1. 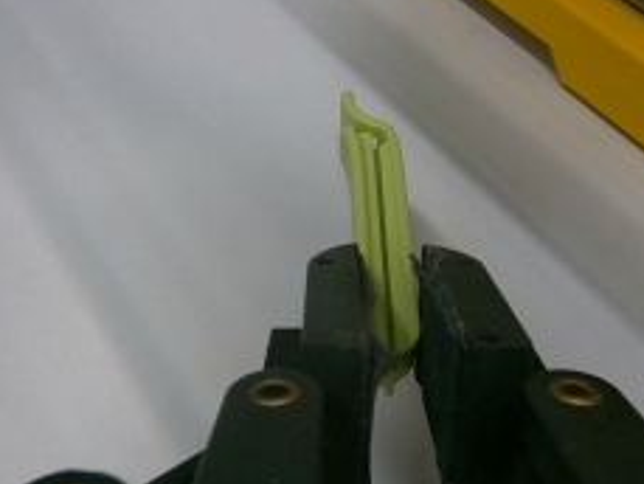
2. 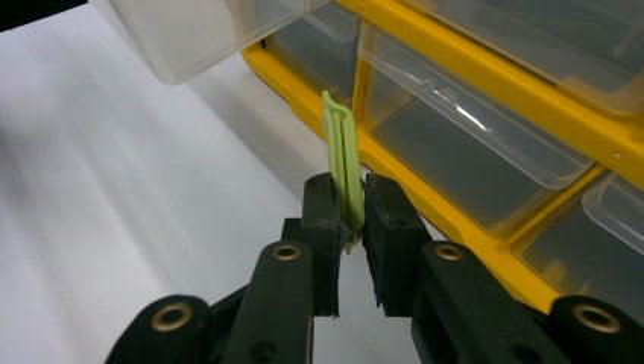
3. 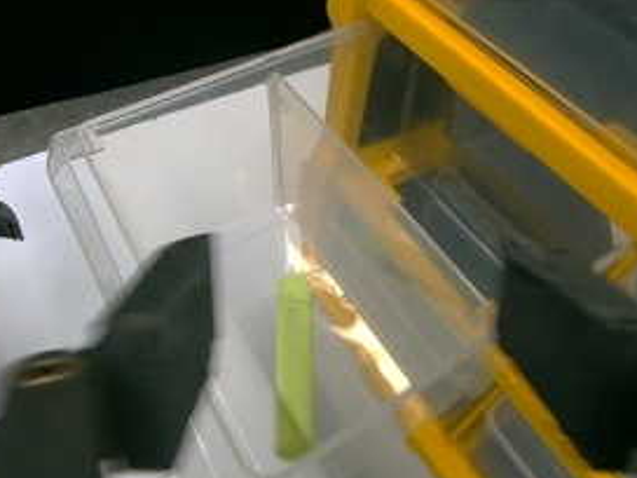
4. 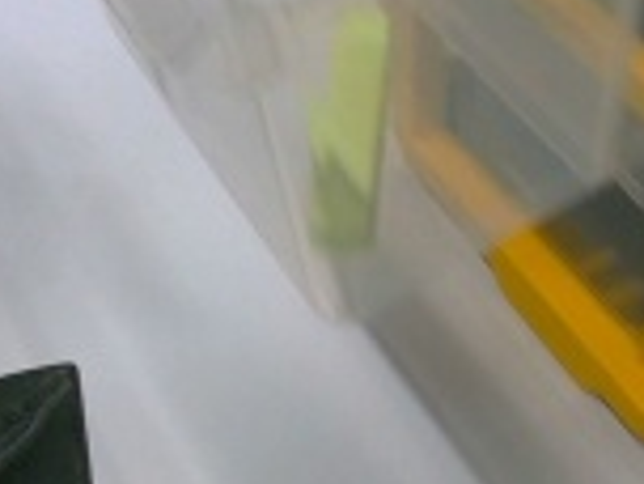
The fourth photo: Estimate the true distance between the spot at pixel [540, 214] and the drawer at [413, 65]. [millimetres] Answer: 63 millimetres
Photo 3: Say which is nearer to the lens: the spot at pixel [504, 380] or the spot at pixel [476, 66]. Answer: the spot at pixel [476, 66]
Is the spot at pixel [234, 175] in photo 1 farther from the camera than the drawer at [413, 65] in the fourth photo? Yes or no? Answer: yes
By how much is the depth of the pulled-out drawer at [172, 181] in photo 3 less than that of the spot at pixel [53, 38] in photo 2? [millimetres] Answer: 152 millimetres
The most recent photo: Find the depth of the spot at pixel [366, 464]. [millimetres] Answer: 290 millimetres
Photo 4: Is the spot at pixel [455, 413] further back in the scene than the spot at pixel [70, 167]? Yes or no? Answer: no
